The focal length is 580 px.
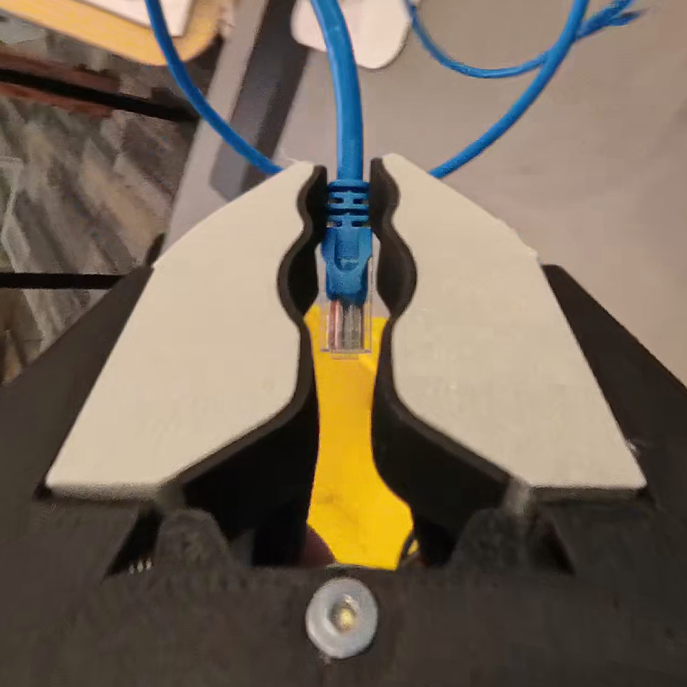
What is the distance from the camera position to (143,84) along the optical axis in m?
2.448

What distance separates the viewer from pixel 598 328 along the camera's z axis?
0.084 m

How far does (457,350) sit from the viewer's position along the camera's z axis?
0.081 m

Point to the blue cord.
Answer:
(348, 241)

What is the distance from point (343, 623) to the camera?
0.058 metres

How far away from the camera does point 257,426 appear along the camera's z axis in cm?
7.3

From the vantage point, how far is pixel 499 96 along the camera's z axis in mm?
398

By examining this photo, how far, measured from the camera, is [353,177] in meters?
0.128

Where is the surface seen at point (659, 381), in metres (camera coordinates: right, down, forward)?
(0.041, 0.004, 0.077)

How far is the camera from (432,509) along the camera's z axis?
3.12 inches
